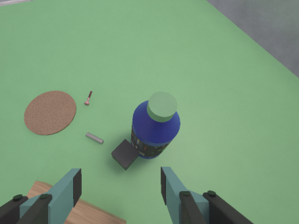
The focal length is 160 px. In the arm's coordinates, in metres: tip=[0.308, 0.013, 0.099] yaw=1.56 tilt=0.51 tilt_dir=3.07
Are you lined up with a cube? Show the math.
Cube: at (125, 154)
Going straight down, the gripper lands at: (123, 186)
Offset right in the image ≈ 0.003 m
Offset up in the image ≈ 0.041 m
Image right, in the arm's axes = (cos(yaw), sin(yaw)) = (cos(1.56), sin(1.56)) = (0.011, 1.000)
Image up, in the arm's axes = (-sin(yaw), cos(yaw)) = (-1.000, 0.011)
Move = offset right · image right + offset up · image up = 0.003 · (0.011, 1.000) + 0.041 · (-1.000, 0.011) = (-0.041, 0.003) m
Target = tip + move = (0.308, 0.013) + (-0.041, 0.003) = (0.267, 0.016) m
Distance to move = √((-0.041)² + 0.003²) = 0.041 m
Lined up (within 0.02 m)? 0.041 ≥ 0.02, so no
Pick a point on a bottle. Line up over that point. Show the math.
Bottle: at (155, 124)
Going straight down, the gripper lands at: (123, 186)
Offset right in the image ≈ 0.034 m
Offset up in the image ≈ 0.054 m
Image right, in the arm's axes = (cos(yaw), sin(yaw)) = (cos(1.56), sin(1.56)) = (0.011, 1.000)
Image up, in the arm's axes = (-sin(yaw), cos(yaw)) = (-1.000, 0.011)
Move = offset right · image right + offset up · image up = 0.034 · (0.011, 1.000) + 0.054 · (-1.000, 0.011) = (-0.054, 0.035) m
Target = tip + move = (0.308, 0.013) + (-0.054, 0.035) = (0.254, 0.048) m
Distance to move = √((-0.054)² + 0.035²) = 0.064 m
Lined up already (within 0.02 m)? 0.064 ≥ 0.02, so no
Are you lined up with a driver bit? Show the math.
Driver bit: at (95, 138)
Going straight down, the gripper lands at: (123, 186)
Offset right in the image ≈ -0.049 m
Offset up in the image ≈ 0.072 m
Image right, in the arm's axes = (cos(yaw), sin(yaw)) = (cos(1.56), sin(1.56)) = (0.011, 1.000)
Image up, in the arm's axes = (-sin(yaw), cos(yaw)) = (-1.000, 0.011)
Move = offset right · image right + offset up · image up = -0.049 · (0.011, 1.000) + 0.072 · (-1.000, 0.011) = (-0.073, -0.048) m
Target = tip + move = (0.308, 0.013) + (-0.073, -0.048) = (0.235, -0.035) m
Distance to move = √((-0.073)² + (-0.048)²) = 0.087 m
Lined up (within 0.02 m)? 0.087 ≥ 0.02, so no
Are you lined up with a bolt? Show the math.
Bolt: at (87, 102)
Going straight down, the gripper lands at: (123, 186)
Offset right in the image ≈ -0.071 m
Offset up in the image ≈ 0.142 m
Image right, in the arm's axes = (cos(yaw), sin(yaw)) = (cos(1.56), sin(1.56)) = (0.011, 1.000)
Image up, in the arm's axes = (-sin(yaw), cos(yaw)) = (-1.000, 0.011)
Move = offset right · image right + offset up · image up = -0.071 · (0.011, 1.000) + 0.142 · (-1.000, 0.011) = (-0.143, -0.069) m
Target = tip + move = (0.308, 0.013) + (-0.143, -0.069) = (0.165, -0.056) m
Distance to move = √((-0.143)² + (-0.069)²) = 0.159 m
Lined up (within 0.02 m)? 0.159 ≥ 0.02, so no
